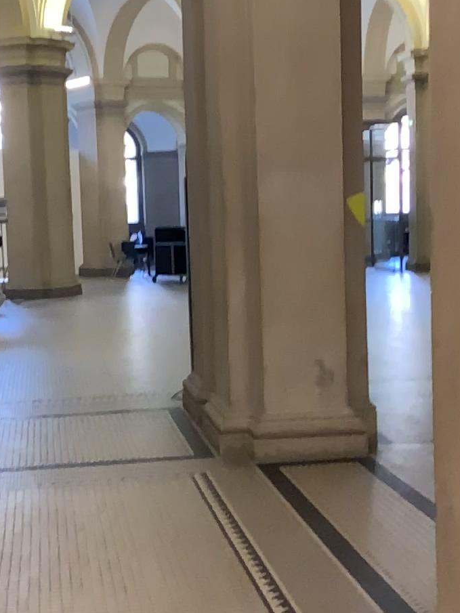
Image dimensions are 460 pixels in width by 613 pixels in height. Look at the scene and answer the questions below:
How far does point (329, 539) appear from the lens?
4.83 metres

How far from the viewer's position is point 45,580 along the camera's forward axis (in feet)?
14.6

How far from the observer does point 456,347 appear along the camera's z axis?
289 cm

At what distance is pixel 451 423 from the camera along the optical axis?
2938 millimetres

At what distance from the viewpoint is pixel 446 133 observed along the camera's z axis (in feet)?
9.25
